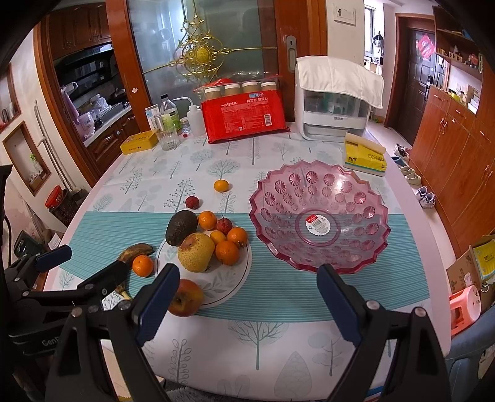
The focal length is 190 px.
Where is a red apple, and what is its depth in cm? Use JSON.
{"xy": [188, 299], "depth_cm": 25.7}
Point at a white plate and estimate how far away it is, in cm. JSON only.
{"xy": [220, 282], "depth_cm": 32.2}
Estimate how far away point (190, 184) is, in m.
0.51
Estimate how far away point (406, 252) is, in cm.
30.3
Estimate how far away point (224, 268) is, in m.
0.34
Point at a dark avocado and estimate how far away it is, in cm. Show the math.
Position in the image: (182, 224)
Edges: (165, 240), (195, 213)
Apparent size = √((195 - 165)² + (240 - 213)²) = 40 px
True size ≈ 8.2 cm
Depth = focal length · true size / apparent size = 190 · 8.2 / 40 = 38.9 cm
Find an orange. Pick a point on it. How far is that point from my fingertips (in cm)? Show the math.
Where the fingertips would meet: at (249, 264), depth ≈ 12.9 cm
Orange: at (225, 250), depth ≈ 32.0 cm
Forward = object depth - fingertip depth = 32.0 - 12.9 = 19.1 cm
Right of the fingertips ≈ -3.9 cm
Down from the fingertips ≈ 2.9 cm
Distance = √(forward² + right² + down²) = √(19.1² + (-3.9)² + 2.9²) = 19.7 cm
